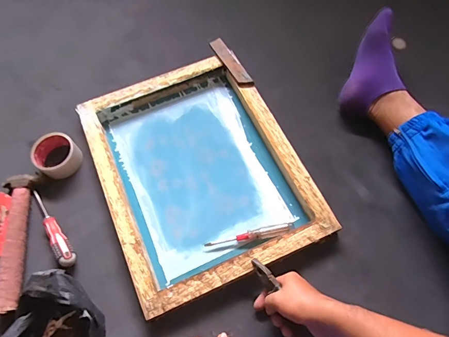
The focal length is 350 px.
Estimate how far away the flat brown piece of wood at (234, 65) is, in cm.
81.5
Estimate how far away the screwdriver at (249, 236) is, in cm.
65.2
